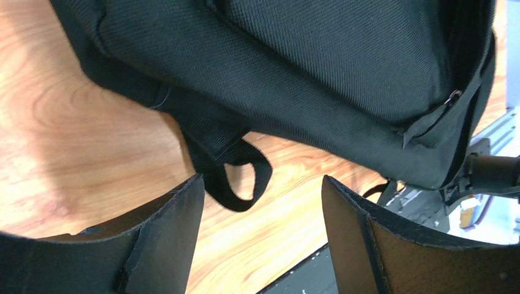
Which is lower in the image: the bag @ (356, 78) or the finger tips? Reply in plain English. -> In the image, the finger tips appear lower than the bag @ (356, 78).
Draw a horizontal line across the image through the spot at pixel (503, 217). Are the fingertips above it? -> Yes.
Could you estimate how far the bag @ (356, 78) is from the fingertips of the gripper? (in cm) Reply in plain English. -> About 7.3 centimetres straight-line.
